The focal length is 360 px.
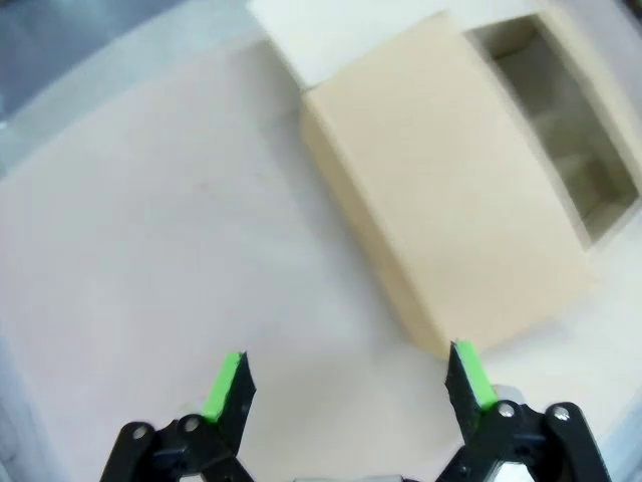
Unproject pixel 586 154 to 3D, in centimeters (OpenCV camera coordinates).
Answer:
(36.3, -12.7, 39.5)

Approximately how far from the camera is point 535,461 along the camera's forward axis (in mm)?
80

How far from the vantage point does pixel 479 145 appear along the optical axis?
9.01 inches

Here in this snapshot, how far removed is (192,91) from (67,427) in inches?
16.32

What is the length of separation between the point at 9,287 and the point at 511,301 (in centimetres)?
52.2

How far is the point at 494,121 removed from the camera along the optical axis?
0.733 ft

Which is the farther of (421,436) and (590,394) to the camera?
(421,436)

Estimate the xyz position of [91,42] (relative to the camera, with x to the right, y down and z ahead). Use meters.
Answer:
(-1.114, -0.988, 1.317)

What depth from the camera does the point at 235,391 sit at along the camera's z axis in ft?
0.391

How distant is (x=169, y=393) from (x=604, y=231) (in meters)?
0.472

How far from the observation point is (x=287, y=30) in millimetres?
288

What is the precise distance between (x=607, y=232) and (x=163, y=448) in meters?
0.388

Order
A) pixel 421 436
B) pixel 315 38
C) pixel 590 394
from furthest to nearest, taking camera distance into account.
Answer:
pixel 421 436 > pixel 315 38 > pixel 590 394

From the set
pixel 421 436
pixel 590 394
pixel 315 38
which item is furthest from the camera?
pixel 421 436

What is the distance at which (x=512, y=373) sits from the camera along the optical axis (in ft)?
0.791

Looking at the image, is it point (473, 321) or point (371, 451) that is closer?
point (473, 321)

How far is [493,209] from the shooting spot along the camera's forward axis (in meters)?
0.230

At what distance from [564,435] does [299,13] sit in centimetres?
35.8

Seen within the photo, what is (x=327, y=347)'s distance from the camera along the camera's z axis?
347 millimetres

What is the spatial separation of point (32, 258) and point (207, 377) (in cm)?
25.4

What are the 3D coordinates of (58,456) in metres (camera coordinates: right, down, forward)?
(-0.314, 0.251, 0.299)

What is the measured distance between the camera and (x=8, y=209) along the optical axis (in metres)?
0.338

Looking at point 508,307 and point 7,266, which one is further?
point 7,266
